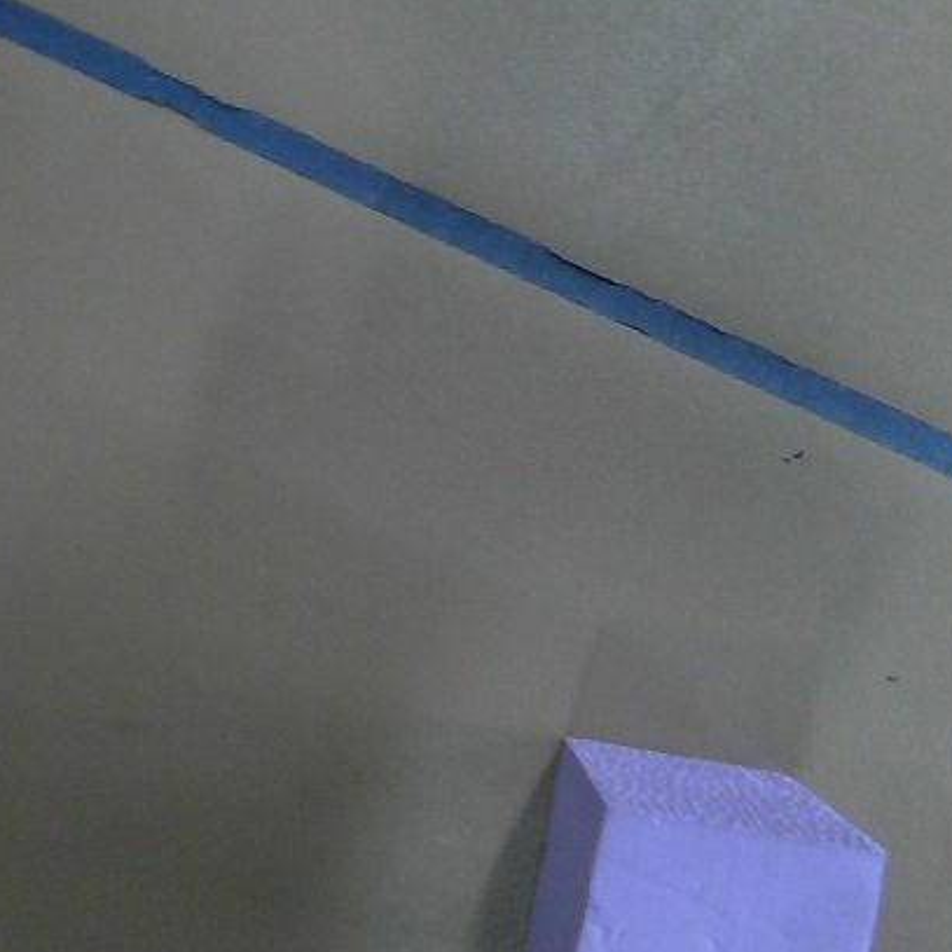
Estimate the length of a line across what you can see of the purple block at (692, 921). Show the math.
Physical size ~ 7.6 cm
Opposite edges: (539, 896), (868, 951)
Size in pixels = sqrt((868 - 539)**2 + (951 - 896)**2) = 334 px
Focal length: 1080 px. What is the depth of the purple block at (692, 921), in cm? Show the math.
Distance = focal length * physical size / size in pixels = 1080 * 7.6 / 334 = 24.6 cm
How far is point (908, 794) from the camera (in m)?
0.29
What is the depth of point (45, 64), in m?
0.28
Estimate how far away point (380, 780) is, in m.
0.28
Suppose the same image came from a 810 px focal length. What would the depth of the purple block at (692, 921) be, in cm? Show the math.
Distance = focal length * physical size / size in pixels = 810 * 7.6 / 334 = 18.4 cm
